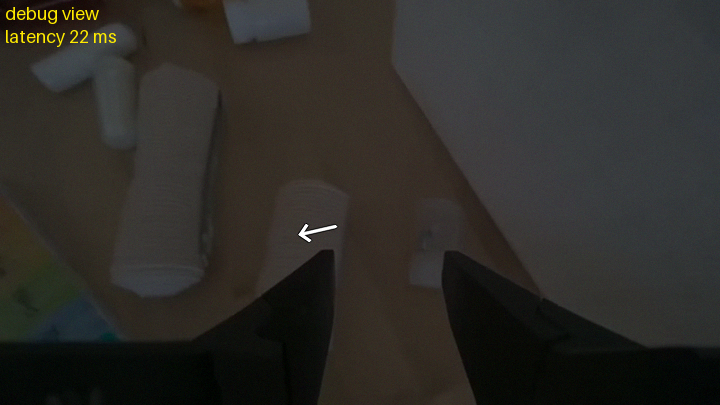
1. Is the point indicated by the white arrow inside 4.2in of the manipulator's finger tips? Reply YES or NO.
NO
